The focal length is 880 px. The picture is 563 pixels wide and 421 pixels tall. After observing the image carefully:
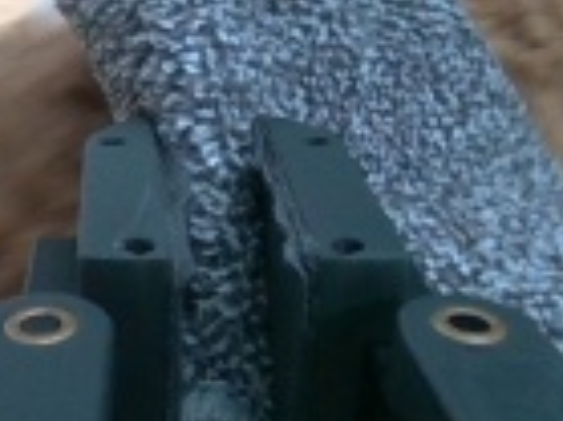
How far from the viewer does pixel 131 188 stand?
0.311 ft

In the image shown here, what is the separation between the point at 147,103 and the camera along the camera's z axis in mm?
117

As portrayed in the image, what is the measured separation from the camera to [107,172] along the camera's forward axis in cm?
9.8

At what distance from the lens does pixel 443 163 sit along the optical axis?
152mm

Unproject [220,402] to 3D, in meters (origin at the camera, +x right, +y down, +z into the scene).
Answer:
(-0.007, 0.021, 0.098)

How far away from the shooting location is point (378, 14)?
165 millimetres

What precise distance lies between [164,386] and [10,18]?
25.1 cm

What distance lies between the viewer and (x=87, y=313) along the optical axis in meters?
0.076

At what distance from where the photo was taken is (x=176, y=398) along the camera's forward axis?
9.0cm

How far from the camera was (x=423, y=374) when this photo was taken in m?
0.074

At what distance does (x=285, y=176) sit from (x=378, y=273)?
2.0 centimetres

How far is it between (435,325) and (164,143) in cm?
4.6

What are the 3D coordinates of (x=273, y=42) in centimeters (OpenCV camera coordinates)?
(-0.2, -2.6, 13.8)

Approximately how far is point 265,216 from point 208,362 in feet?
0.058

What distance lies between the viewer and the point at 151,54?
12.0 cm

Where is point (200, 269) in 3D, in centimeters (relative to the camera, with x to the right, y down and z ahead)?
(-1.0, 0.7, 10.3)
